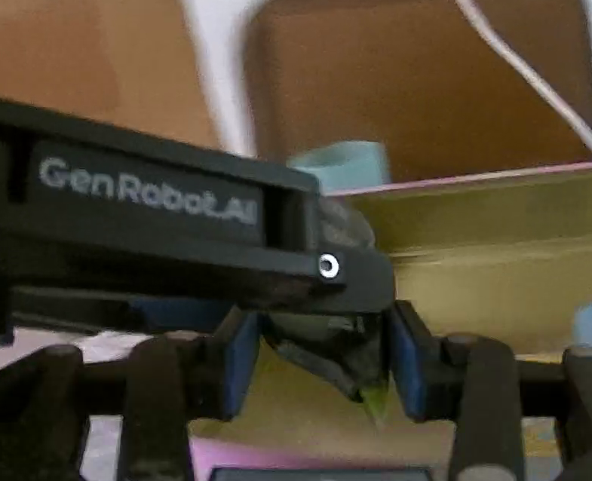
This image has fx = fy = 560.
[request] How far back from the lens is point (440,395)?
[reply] 92 millimetres from the camera.
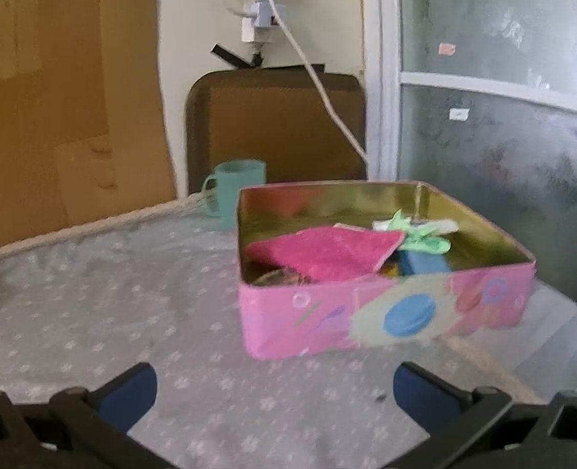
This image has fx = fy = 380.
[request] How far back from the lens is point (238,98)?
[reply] 555 millimetres from the camera.
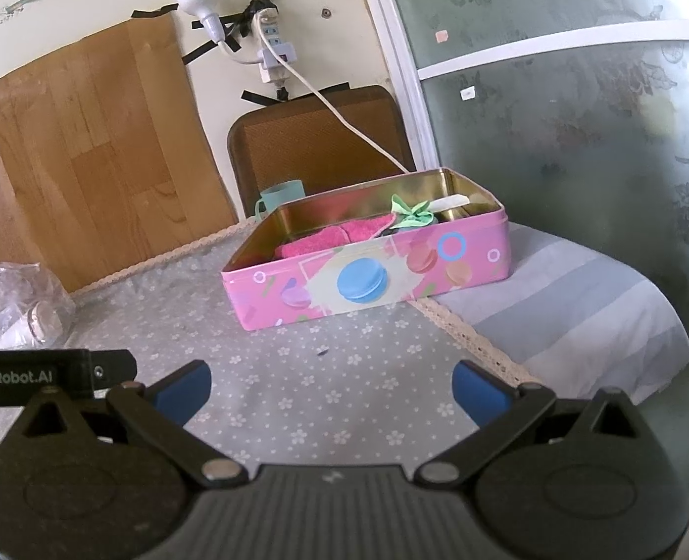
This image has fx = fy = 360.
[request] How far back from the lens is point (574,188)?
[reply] 420 millimetres from the camera.
